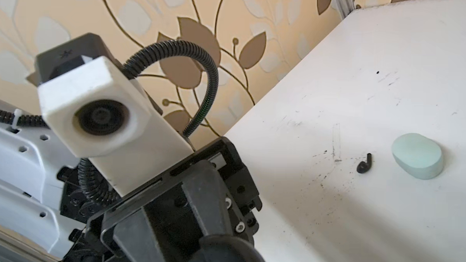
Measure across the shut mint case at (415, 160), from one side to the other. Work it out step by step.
Actual size ≈ 4.5 cm
Edge pixels: (408, 173), (428, 138)
Size in pixels = √((428 - 408)² + (173 - 138)²) = 40 px
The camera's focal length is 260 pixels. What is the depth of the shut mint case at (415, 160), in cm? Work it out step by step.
Distance from the camera = focal length × actual size / size in pixels = 260 × 4.5 / 40 = 29.2 cm
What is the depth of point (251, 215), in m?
0.198
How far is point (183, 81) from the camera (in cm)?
64.9
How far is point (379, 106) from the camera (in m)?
0.429
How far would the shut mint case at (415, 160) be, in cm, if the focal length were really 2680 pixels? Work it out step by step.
Distance from the camera = focal length × actual size / size in pixels = 2680 × 4.5 / 40 = 301.5 cm
